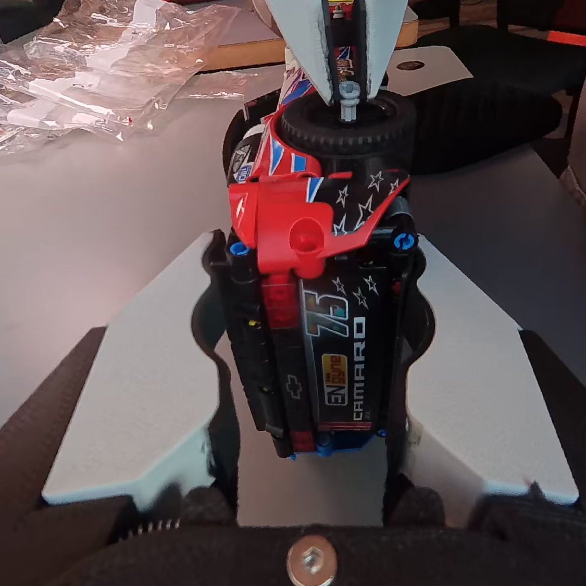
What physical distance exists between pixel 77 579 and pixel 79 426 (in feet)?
0.088

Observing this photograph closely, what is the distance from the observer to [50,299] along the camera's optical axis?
29.6 centimetres

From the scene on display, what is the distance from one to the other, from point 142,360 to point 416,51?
636 mm

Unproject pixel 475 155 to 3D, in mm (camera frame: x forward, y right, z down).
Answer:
(335, 152, -115)

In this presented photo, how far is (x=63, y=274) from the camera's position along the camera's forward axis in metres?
0.315

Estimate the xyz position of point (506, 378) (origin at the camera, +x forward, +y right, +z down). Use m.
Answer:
(0.079, 0.041, 0.016)

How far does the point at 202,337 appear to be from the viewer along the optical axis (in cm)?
9.3

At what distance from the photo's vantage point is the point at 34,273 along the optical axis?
0.322m

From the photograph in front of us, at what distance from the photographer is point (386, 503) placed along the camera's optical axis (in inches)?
6.63

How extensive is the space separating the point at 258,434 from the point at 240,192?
131 mm

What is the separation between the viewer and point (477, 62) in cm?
110.4

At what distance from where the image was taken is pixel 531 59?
3.552 ft

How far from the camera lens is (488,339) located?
8.8 centimetres

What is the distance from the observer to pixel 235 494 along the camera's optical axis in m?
0.180

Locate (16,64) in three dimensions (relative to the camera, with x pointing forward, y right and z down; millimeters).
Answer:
(527, -340, -285)
